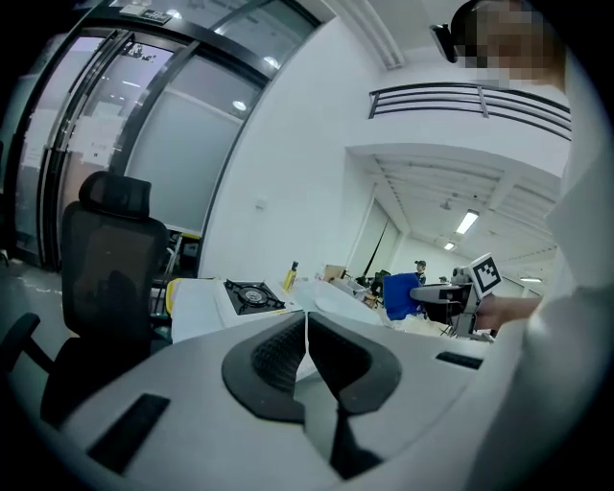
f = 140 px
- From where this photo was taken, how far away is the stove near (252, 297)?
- 0.566 m
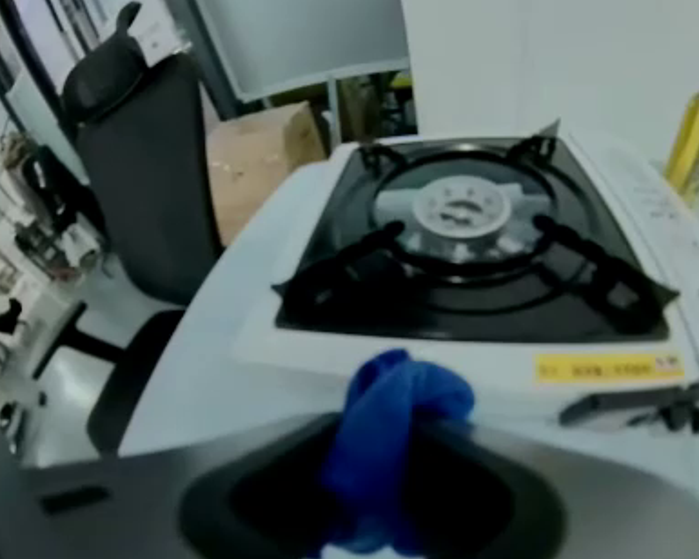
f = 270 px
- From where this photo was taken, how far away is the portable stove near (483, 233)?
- 0.154 m
